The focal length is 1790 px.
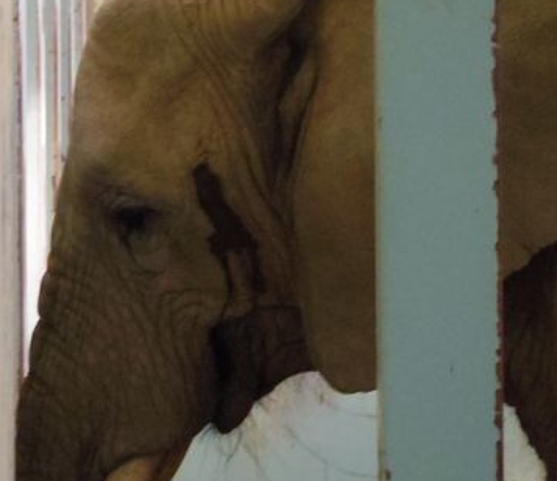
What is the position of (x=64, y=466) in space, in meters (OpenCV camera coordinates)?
(-0.33, 0.34, 2.75)

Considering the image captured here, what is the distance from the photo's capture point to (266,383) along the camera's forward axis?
2807 mm

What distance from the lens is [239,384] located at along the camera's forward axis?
277 cm

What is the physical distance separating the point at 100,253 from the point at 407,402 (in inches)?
53.5

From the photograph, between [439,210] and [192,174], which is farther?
[192,174]

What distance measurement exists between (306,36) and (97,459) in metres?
0.72

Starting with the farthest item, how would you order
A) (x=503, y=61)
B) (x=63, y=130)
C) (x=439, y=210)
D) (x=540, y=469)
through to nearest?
(x=540, y=469) > (x=63, y=130) > (x=503, y=61) > (x=439, y=210)

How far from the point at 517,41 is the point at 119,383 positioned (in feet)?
2.70

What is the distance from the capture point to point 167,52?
2628 millimetres

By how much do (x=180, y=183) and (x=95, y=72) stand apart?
0.21 meters

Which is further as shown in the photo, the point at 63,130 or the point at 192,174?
the point at 63,130

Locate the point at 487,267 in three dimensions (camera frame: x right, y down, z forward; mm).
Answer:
(161, 21, 1381)

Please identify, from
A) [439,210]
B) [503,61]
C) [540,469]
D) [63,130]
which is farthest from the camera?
[540,469]

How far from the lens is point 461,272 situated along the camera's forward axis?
1.38 meters

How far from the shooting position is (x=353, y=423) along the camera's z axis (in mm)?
5071

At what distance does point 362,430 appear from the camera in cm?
508

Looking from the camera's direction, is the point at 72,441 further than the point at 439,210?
Yes

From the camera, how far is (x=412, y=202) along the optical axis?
1.38 metres

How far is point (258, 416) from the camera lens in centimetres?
504

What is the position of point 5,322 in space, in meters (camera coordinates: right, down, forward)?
(-0.32, 0.09, 2.09)

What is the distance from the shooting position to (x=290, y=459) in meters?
5.10

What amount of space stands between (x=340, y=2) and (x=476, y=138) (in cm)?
114

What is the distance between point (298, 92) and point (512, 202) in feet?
1.27
